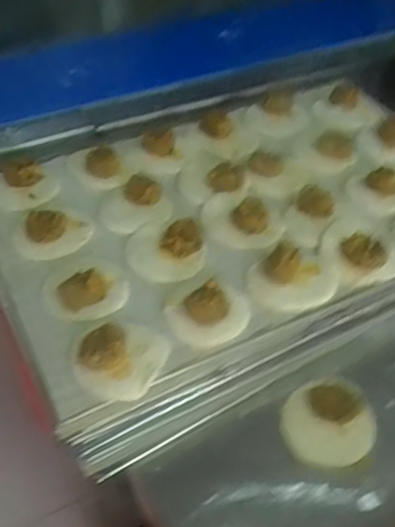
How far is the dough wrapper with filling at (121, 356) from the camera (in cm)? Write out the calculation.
Endpoints: (71, 353), (169, 353)
Real size ≈ 9.0 cm
Size in the image = 169 − 71 = 98 px
Focal length ≈ 590 px
Depth = focal length × real size ÷ size in the image = 590 × 9.0 ÷ 98 = 54.2 cm
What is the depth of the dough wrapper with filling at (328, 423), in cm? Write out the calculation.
Endpoints: (279, 423), (376, 423)
Real size ≈ 9.1 cm
Size in the image = 376 − 279 = 97 px
Depth = focal length × real size ÷ size in the image = 590 × 9.1 ÷ 97 = 55.4 cm
